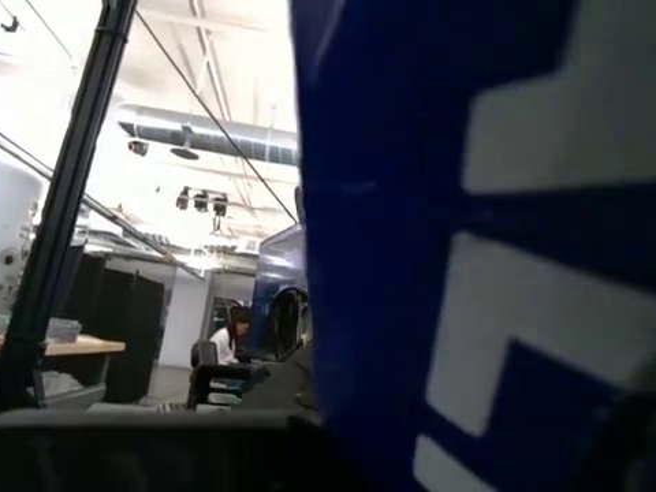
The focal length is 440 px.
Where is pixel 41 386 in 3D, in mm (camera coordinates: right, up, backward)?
(-415, -204, -654)

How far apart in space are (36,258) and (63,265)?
3.5 centimetres

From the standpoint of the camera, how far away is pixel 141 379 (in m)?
4.576

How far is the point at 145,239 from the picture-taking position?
15.904ft

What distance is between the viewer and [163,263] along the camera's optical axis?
16.116ft

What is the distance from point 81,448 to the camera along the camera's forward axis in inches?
1.32

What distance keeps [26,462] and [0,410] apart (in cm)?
75.5

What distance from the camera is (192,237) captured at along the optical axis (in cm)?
491.3

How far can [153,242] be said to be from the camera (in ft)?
15.956

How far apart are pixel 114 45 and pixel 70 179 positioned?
215 mm

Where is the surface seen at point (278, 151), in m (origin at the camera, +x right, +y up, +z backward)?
(-0.436, 0.844, -3.942)

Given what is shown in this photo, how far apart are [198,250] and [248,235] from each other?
561 mm

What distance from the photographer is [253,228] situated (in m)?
4.893

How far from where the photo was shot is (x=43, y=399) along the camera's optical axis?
2.134 ft

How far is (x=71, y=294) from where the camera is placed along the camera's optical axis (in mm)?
4383

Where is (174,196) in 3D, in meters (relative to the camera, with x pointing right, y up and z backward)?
(-1.697, 0.553, -4.967)
